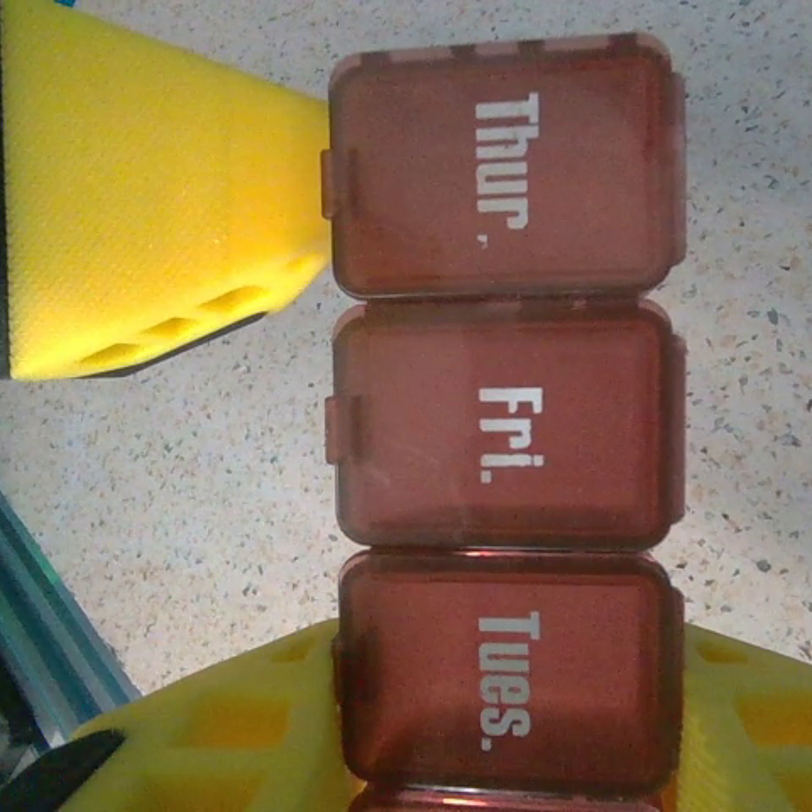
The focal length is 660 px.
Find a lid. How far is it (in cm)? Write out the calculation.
Position in the image: (498, 168)
Opposite edges: (323, 170), (681, 161)
Size in pixels = sqrt((681 - 323)^2 + (170 - 161)^2) = 358 px
Actual size ≈ 4.1 cm
Distance = focal length * actual size / size in pixels = 660 * 4.1 / 358 = 7.6 cm
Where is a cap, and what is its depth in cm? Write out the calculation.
Position in the image: (494, 423)
Opposite edges: (327, 424), (682, 424)
Size in pixels = 682 - 327 = 355 px
Actual size ≈ 4.0 cm
Distance = focal length * actual size / size in pixels = 660 * 4.0 / 355 = 7.4 cm
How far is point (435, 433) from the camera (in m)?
0.074
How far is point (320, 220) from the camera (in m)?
0.090
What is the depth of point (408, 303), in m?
0.076
